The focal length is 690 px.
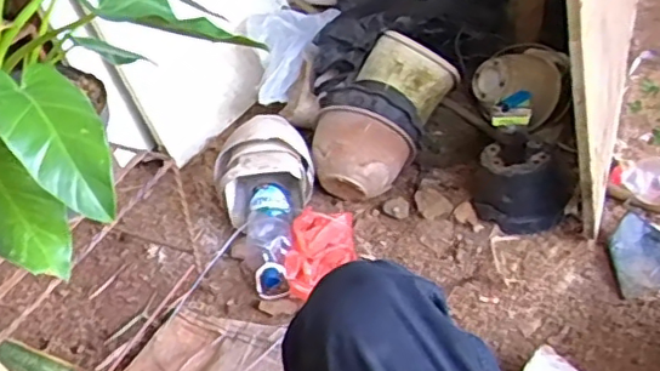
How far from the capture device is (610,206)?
4.254 ft

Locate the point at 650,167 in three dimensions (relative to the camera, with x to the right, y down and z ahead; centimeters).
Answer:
(58.3, -3.2, 124.8)

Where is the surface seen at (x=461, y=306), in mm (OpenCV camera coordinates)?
(222, 204, 1159)

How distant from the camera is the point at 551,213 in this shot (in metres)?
1.260

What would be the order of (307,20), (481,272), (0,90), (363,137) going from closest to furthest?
(0,90) < (481,272) < (363,137) < (307,20)

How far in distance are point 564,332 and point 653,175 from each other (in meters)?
0.363

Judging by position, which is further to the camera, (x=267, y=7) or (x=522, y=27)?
(x=267, y=7)

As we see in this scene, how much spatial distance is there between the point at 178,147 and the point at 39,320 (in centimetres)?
55.9

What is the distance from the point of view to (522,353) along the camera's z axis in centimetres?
108.1

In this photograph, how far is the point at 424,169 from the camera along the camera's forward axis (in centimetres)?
150.0

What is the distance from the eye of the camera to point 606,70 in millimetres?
1310

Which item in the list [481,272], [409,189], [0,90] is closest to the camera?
[0,90]

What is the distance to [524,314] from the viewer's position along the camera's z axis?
44.29 inches

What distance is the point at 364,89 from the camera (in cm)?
139.6

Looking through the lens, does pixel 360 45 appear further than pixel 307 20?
No

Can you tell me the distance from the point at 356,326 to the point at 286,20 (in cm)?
116.2

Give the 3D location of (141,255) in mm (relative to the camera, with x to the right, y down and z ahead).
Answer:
(-378, 140, 1376)

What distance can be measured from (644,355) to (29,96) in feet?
3.013

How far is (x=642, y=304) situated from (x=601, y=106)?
1.399 feet

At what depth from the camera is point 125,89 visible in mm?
1494

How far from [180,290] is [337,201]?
37.1 centimetres

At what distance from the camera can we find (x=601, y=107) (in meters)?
1.351

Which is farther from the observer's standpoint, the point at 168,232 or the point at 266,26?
the point at 266,26
